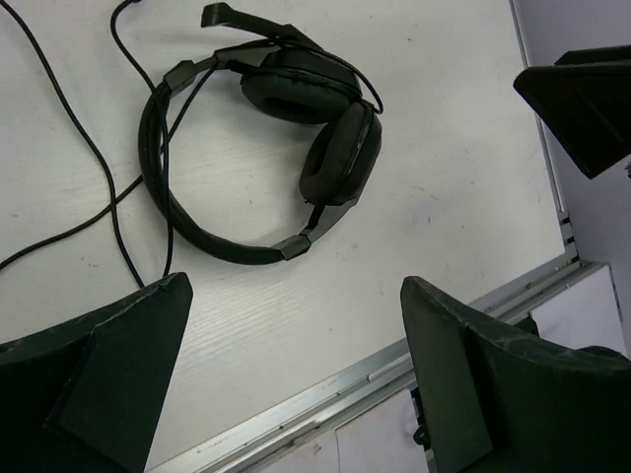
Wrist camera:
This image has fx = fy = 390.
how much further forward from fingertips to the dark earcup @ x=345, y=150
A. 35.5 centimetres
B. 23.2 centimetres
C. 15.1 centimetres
C.
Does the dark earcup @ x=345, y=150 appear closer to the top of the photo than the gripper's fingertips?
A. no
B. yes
B.
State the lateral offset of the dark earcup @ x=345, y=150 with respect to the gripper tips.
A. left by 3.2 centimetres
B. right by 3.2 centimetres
B.
